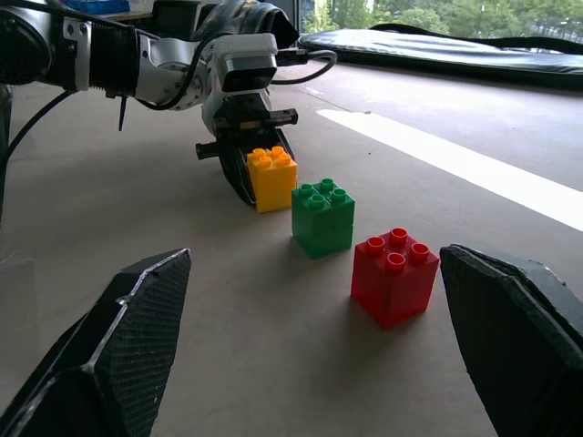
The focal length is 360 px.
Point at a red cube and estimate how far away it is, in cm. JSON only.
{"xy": [393, 276], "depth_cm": 17.1}
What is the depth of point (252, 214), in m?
0.276
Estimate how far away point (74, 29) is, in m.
0.290
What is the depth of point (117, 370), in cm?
6.1
